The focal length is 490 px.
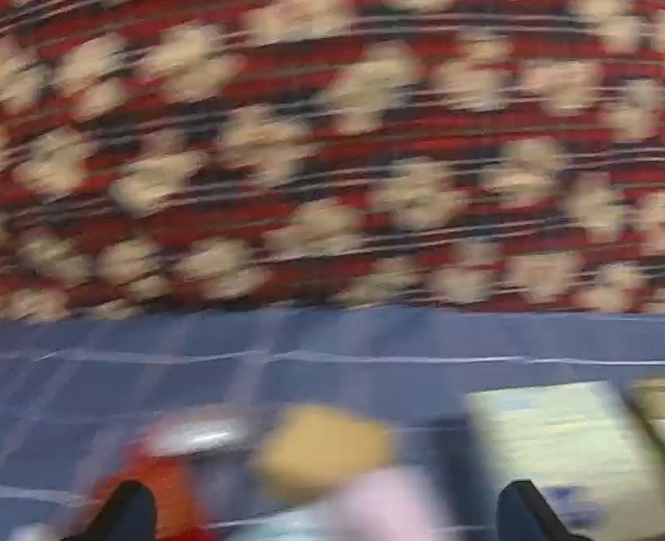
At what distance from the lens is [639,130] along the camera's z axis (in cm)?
42.5

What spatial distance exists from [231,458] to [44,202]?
328 millimetres

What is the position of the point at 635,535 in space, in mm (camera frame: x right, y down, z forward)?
(139, 112, 165)

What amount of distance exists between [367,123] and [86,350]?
33.7 cm

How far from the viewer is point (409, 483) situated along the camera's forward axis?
207 mm

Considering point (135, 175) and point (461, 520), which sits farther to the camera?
point (135, 175)

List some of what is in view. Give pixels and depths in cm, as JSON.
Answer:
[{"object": "desk", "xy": [34, 385], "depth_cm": 37.4}]

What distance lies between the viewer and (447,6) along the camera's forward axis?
0.372 m

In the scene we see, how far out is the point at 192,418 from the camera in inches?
10.54

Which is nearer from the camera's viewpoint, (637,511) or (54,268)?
(637,511)

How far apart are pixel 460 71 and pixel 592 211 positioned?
0.204 metres

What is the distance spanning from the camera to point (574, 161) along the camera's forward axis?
437mm

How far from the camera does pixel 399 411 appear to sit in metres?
0.343

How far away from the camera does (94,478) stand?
0.888 ft

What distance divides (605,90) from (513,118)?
0.357 feet

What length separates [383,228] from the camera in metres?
0.459

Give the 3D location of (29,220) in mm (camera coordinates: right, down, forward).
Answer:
(-313, -64, 441)

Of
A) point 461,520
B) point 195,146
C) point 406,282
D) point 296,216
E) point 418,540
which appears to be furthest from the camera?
point 406,282
